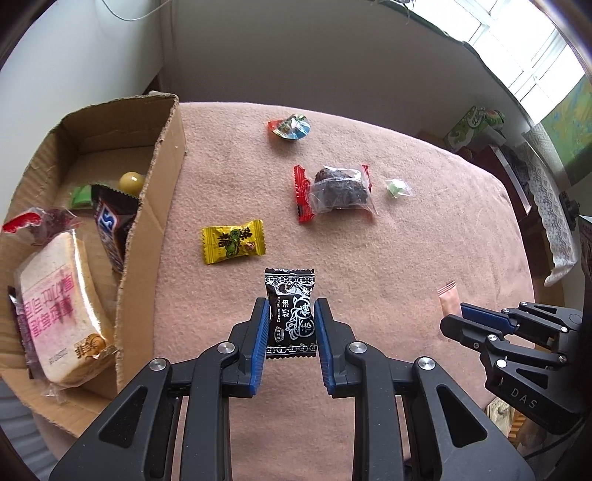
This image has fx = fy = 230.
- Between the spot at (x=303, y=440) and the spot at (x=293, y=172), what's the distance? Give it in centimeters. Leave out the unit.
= 23.7
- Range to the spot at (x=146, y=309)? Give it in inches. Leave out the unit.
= 4.8
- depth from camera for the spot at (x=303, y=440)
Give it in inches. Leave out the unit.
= 5.1
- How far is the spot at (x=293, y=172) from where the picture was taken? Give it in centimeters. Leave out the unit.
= 21.2
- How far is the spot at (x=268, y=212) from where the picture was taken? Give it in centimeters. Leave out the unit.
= 19.2
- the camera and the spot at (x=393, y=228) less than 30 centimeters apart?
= yep
